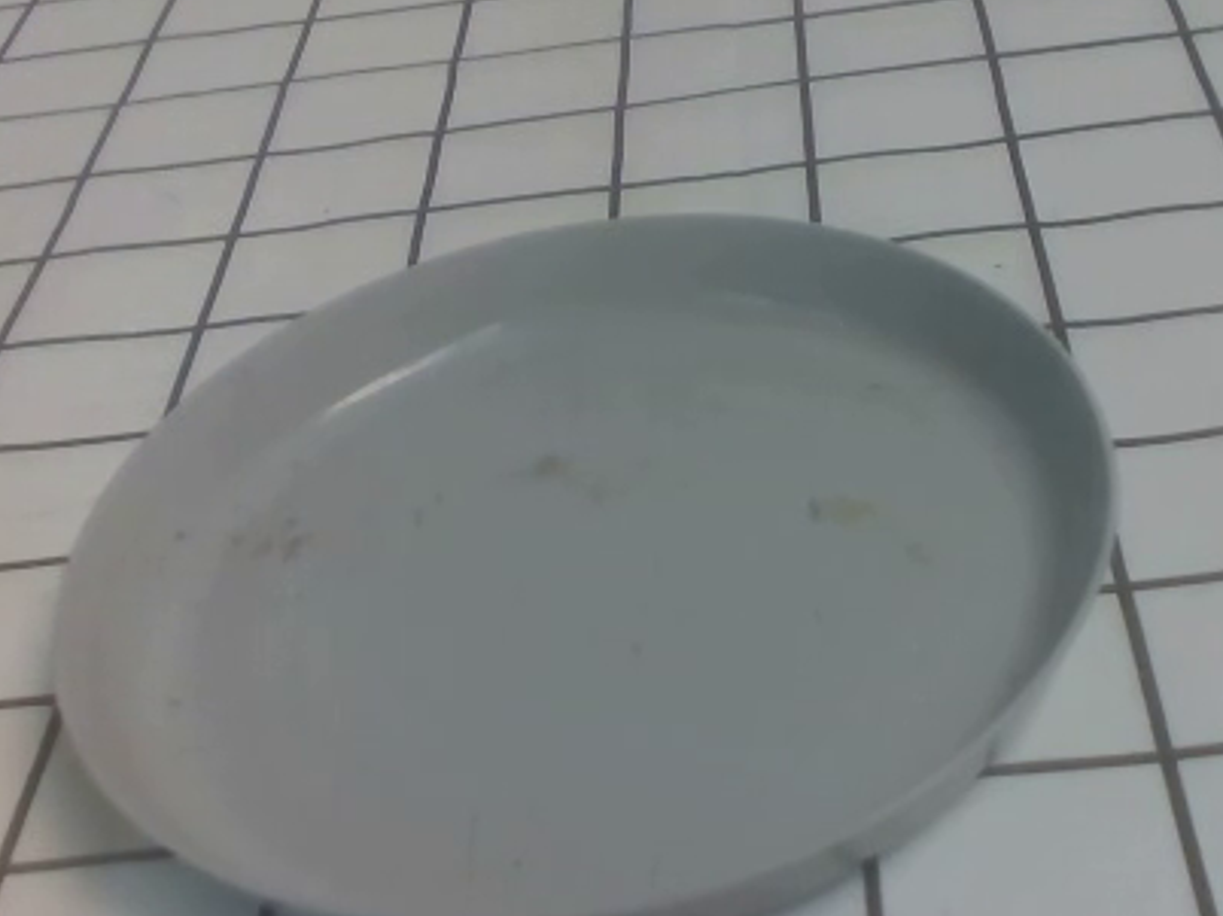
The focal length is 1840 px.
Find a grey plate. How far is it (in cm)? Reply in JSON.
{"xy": [597, 564], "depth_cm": 36.8}
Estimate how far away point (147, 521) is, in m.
0.379
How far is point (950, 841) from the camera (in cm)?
31.1
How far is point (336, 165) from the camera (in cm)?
52.7
